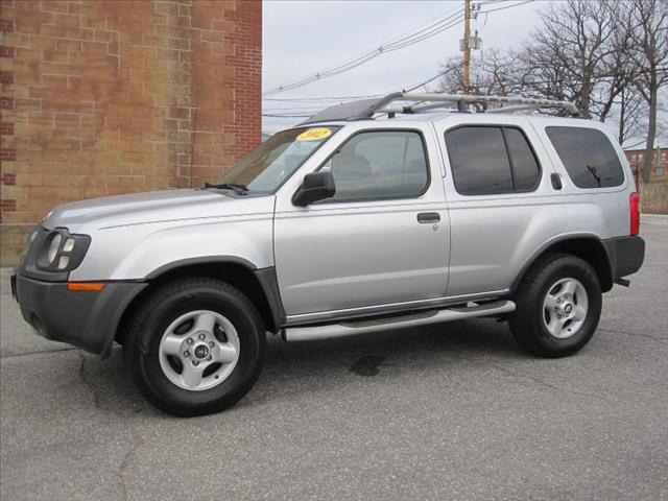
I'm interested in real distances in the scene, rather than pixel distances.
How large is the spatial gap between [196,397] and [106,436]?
0.55 meters

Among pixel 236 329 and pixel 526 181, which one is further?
pixel 526 181

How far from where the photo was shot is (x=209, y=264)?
3.82 meters

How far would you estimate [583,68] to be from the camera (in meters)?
37.9

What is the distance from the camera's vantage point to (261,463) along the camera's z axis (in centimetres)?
318

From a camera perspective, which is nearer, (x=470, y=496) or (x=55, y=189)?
(x=470, y=496)

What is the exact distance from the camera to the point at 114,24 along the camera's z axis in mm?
10688

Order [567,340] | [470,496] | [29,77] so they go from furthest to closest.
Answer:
[29,77] > [567,340] > [470,496]

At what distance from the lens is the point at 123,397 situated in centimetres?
412

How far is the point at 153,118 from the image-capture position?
11.1 meters

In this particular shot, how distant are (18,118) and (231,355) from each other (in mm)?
8484

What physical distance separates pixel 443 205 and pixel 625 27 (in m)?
38.8

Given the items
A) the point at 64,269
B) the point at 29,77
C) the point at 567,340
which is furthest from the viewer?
the point at 29,77

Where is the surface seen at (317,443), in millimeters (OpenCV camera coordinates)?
(-92, 1093, 3420)

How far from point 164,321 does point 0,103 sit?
8.47m

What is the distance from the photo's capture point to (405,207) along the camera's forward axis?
171 inches

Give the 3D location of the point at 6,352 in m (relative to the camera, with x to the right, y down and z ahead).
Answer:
(-2.91, 0.91, 5.36)

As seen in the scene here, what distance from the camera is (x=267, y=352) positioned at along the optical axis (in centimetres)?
521

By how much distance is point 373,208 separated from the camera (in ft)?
13.9

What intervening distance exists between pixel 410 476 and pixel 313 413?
968 mm

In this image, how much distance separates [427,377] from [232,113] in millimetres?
8408

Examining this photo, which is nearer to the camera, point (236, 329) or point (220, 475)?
point (220, 475)

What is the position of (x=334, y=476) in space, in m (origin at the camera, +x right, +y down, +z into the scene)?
(0.00, 1.14, 3.04)
